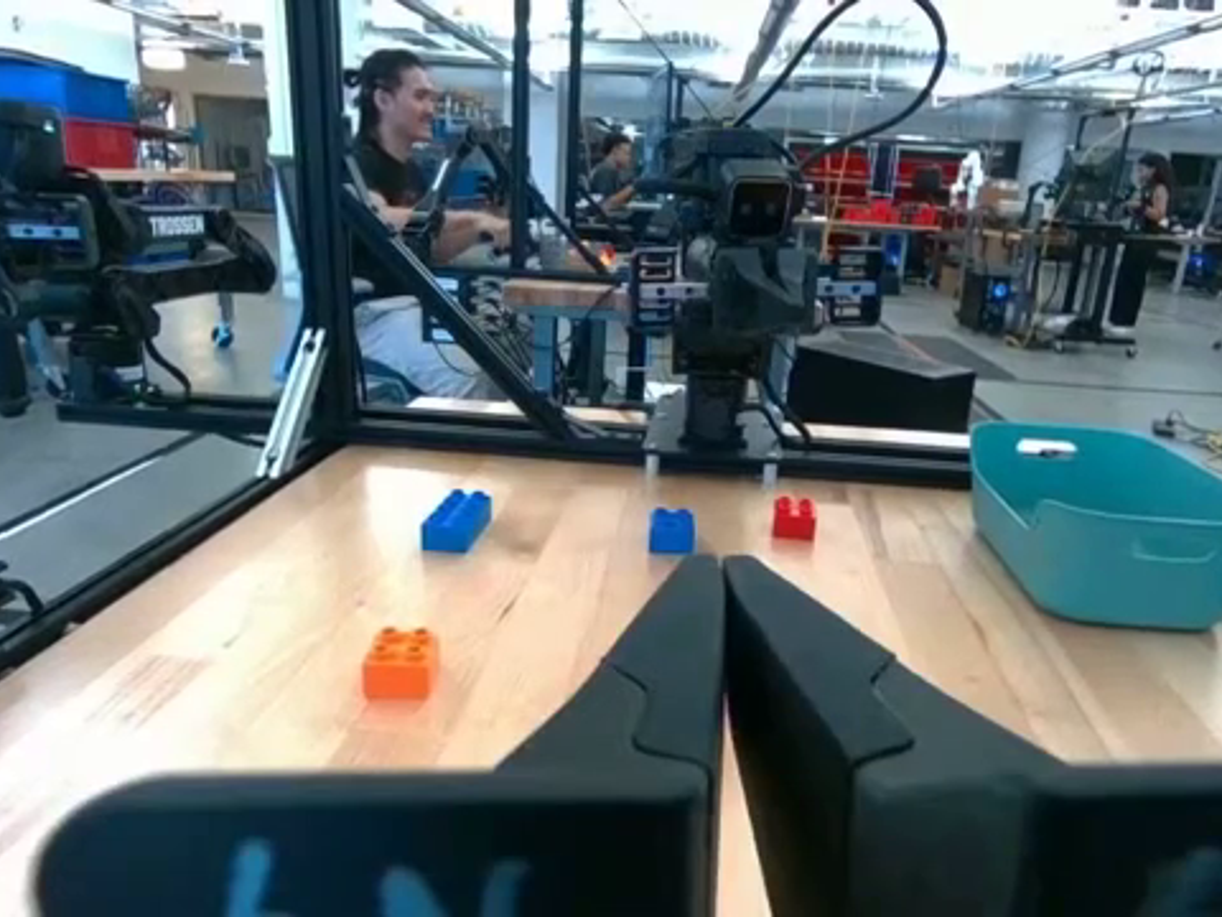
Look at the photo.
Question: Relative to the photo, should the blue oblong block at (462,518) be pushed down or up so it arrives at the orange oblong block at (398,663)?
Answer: Down.

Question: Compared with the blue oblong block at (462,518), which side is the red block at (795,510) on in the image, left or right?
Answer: Right.

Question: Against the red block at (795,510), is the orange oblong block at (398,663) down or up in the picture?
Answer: Down.

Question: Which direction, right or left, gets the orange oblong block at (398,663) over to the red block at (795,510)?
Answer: Right.

